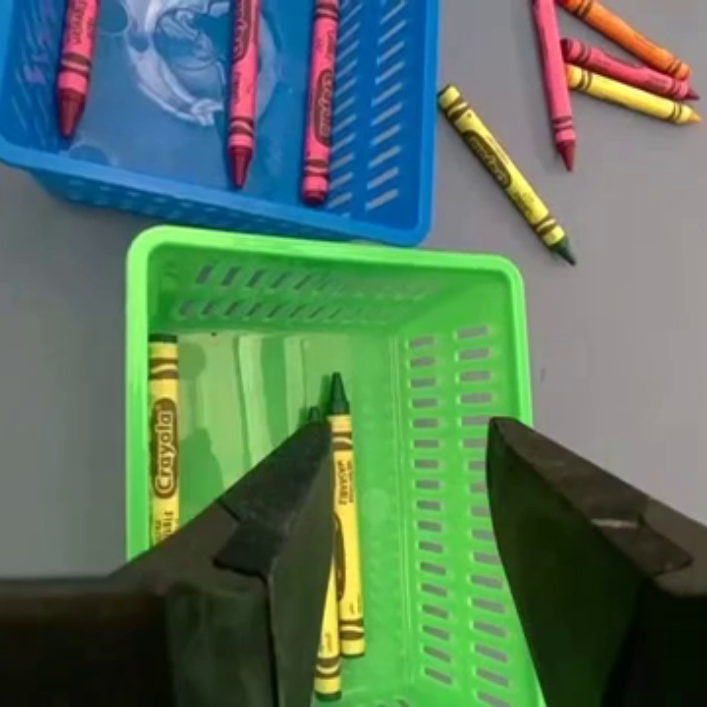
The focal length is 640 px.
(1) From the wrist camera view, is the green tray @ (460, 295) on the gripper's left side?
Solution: No.
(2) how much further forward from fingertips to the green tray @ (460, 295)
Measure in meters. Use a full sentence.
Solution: The fingertips would draw level with the green tray @ (460, 295) after a forward move of 0.096 meters.
